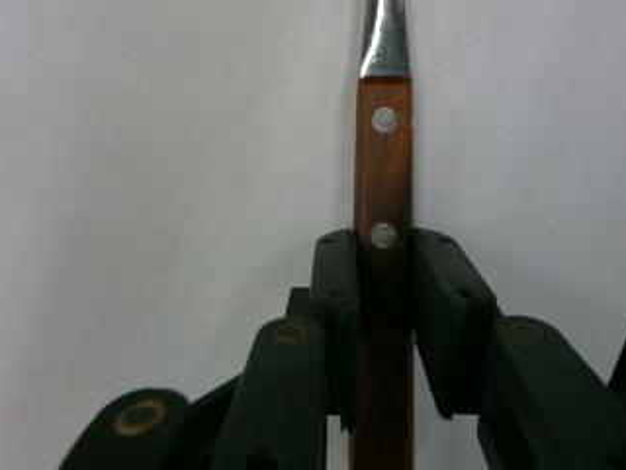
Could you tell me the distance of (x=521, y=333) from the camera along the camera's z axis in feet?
0.208

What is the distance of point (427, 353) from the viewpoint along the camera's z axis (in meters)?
0.079

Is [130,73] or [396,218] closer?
[396,218]

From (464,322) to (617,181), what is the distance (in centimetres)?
7.1

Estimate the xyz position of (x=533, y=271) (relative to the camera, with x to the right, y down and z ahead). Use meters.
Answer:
(0.058, 0.010, 0.107)

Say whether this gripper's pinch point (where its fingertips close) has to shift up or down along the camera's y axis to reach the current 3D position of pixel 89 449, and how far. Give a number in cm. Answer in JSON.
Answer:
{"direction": "down", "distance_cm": 1.7}

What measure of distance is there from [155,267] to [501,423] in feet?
0.301

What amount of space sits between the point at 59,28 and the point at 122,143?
1.34 inches

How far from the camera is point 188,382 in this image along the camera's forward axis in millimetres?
118

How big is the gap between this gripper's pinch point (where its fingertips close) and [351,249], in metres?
0.028

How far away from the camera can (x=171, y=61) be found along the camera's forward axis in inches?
4.48

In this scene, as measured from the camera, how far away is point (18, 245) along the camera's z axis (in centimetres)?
12.1

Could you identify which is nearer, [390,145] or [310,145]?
[390,145]

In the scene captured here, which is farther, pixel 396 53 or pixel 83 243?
pixel 83 243

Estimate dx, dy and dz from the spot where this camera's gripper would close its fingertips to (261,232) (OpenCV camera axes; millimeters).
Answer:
(-32, -8, 1)

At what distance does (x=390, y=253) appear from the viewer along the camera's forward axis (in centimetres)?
8.8

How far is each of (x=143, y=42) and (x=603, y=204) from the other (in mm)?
127

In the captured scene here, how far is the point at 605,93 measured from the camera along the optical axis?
10.2 cm

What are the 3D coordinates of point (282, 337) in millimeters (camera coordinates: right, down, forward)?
(-4, 16, 65)

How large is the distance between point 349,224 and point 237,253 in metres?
0.031

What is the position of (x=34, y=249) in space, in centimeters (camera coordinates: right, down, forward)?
(-7.5, 0.4, 12.1)

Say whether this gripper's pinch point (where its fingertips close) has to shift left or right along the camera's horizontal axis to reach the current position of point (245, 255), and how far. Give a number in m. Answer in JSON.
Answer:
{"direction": "left", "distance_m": 0.037}

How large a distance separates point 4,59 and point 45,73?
1.1cm

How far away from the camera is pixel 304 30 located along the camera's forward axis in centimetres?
10.9

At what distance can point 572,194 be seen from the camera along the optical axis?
4.11 inches
